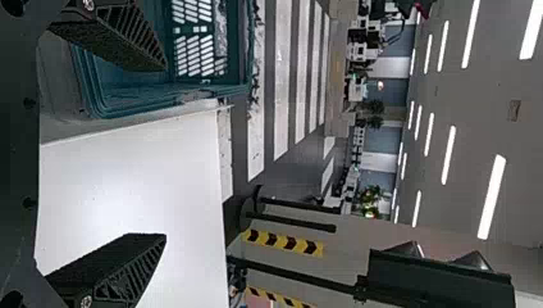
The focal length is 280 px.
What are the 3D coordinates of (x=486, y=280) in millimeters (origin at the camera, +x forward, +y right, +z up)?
(1475, 1150, -685)

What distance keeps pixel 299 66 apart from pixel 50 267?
4036 millimetres

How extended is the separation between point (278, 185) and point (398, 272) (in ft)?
7.381

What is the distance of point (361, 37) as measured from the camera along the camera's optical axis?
27.932 ft

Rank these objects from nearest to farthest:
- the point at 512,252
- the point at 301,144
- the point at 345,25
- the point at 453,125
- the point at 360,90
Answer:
the point at 512,252 → the point at 301,144 → the point at 453,125 → the point at 345,25 → the point at 360,90

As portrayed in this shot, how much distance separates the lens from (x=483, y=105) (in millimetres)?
4262

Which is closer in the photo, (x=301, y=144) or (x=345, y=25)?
(x=301, y=144)

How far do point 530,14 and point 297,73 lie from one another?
280.0 centimetres

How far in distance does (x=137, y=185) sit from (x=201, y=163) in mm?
182

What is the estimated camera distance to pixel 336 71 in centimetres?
694.9

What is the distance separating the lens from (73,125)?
33.7 centimetres

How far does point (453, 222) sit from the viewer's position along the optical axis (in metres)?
4.992

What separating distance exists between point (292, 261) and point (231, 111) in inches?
59.97

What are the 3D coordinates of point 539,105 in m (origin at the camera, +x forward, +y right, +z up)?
(2.827, 2.750, 0.480)

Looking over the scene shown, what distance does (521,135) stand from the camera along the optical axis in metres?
3.085

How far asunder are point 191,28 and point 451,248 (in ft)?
9.709

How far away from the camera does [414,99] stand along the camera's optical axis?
37.172 feet

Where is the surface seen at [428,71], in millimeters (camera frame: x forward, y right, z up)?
(9120, 5184, 2695)

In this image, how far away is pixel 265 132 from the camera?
10.153 feet

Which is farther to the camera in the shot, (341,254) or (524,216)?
(524,216)

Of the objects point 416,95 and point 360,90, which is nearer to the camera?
point 360,90

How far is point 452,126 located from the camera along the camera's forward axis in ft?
18.812

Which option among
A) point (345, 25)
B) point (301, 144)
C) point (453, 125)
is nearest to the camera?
point (301, 144)
